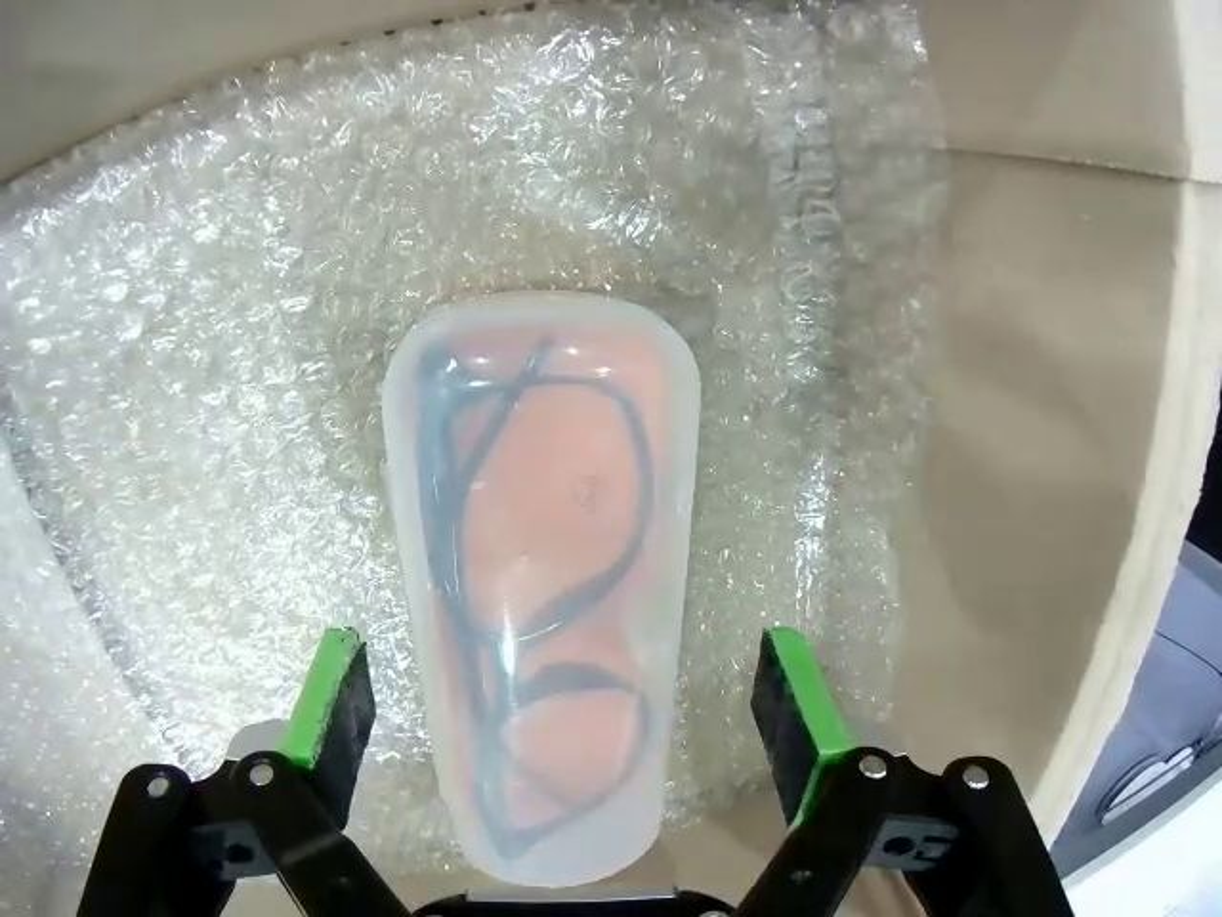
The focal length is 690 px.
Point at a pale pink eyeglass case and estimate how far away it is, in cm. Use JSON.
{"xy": [545, 574], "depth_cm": 14.4}
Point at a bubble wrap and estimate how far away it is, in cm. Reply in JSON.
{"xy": [230, 383], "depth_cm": 13.0}
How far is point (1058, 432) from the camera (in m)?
0.097
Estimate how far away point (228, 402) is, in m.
0.131
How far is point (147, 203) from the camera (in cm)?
10.7
